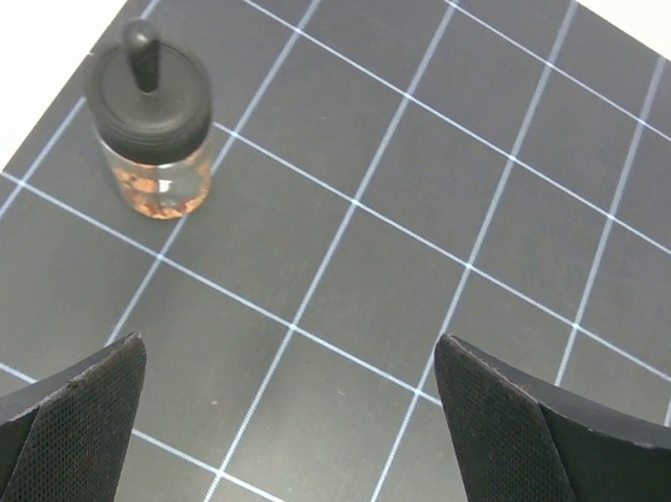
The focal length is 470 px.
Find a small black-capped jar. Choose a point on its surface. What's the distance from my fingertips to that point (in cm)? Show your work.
Where the fingertips would meet: at (289, 349), depth: about 14.9 cm
Small black-capped jar: at (147, 90), depth: about 22.6 cm
Forward = object depth - fingertip depth = 22.6 - 14.9 = 7.7 cm
Right of the fingertips: about -7.0 cm
Down from the fingertips: about -11.5 cm
Total distance = sqrt(forward^2 + right^2 + down^2) = sqrt(7.7^2 + (-7.0)^2 + (-11.5)^2) = 15.5 cm
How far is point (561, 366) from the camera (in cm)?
37.3
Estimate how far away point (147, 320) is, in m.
0.315
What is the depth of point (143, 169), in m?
0.254
